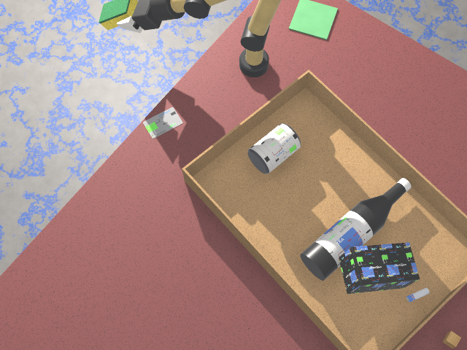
From the camera's viewpoint, the farther of the tile at (313, 19) and the bottle at (351, 231) is the tile.
The card at (163, 122) appears at a camera distance of 1.5 metres.
Along the camera's viewing axis, the can at (274, 148) is 1.4 metres out.
As far as I can tell, pixel (380, 318) is 1.4 metres from the camera.
